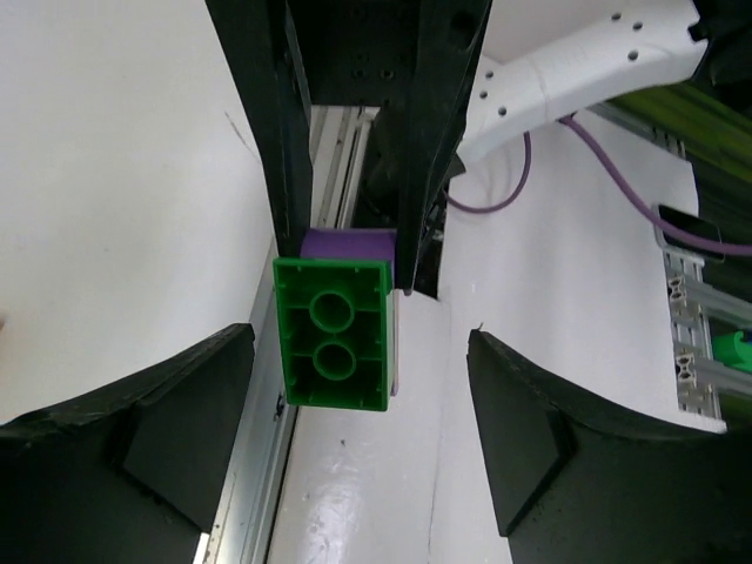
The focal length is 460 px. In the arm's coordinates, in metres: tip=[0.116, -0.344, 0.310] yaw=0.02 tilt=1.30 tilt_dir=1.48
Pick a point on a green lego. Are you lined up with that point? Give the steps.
Green lego: at (335, 308)
Spot straight below the gripper: (357, 337)
Offset right in the picture ≈ -0.011 m
Offset up in the picture ≈ 0.004 m
Picture right, in the arm's axes = (cos(yaw), sin(yaw)) = (cos(0.02), sin(0.02)) = (1.000, 0.020)
Picture up, in the arm's axes = (-sin(yaw), cos(yaw)) = (-0.020, 1.000)
Move = offset right × picture right + offset up × picture up = -0.011 × (1.000, 0.020) + 0.004 × (-0.020, 1.000) = (-0.011, 0.004) m
Goal = tip + move = (0.116, -0.344) + (-0.011, 0.004) = (0.105, -0.340) m
Length of the move = √((-0.011)² + 0.004²) = 0.012 m
Lined up (within 0.02 m)? 0.012 < 0.02, so yes
